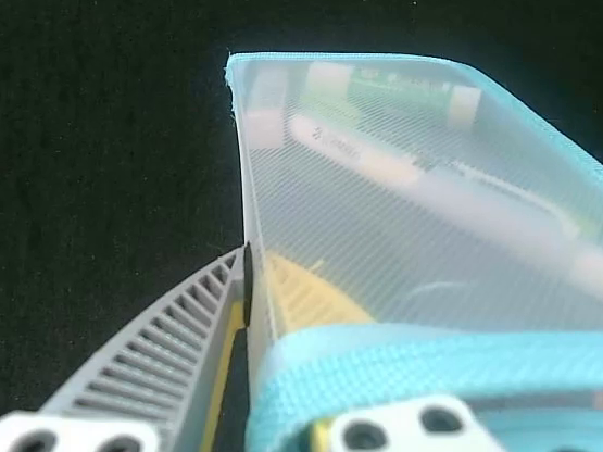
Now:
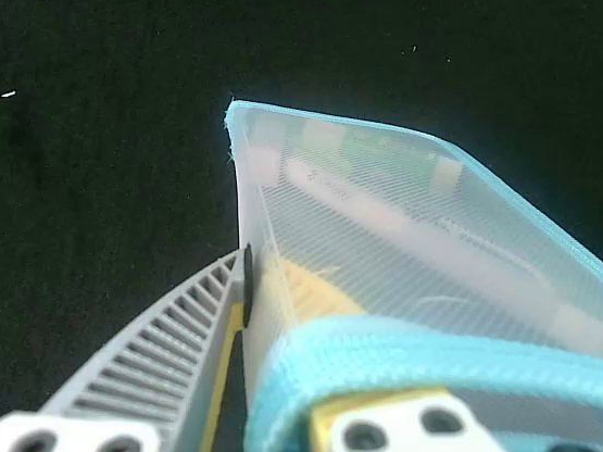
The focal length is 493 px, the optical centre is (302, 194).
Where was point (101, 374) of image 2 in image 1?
on the gripper
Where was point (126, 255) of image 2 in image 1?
[84, 246]
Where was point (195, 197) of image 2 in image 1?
[152, 177]
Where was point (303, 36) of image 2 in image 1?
out of view
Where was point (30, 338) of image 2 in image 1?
out of view
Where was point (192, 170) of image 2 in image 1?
[147, 148]
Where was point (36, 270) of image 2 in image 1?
out of view
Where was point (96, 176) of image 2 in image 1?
[43, 165]
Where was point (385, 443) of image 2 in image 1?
on the gripper
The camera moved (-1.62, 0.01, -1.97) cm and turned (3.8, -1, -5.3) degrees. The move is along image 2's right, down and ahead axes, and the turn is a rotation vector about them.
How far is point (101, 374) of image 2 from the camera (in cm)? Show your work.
Match in image 1: it moves with the camera, so can't triangulate
Depth: about 8.6 cm
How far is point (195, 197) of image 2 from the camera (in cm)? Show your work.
Match in image 1: (152, 177)
Lens distortion: small
Corrected for the turn = (152, 177) rotated by (-3.8, 1, 5.3) degrees = (162, 196)
Disparity in x = 162 - 195 = -33 px
Pixels from centre = 162 - 302 = -140 px
Depth = (focal length * move right - pixels from centre * move ahead) / disparity = (493 * (-1.62) - (-140) * (-1.97)) / (-33) = (-798.66 - 275.8) / (-33) = -1074.46 / (-33) = 32.6 cm
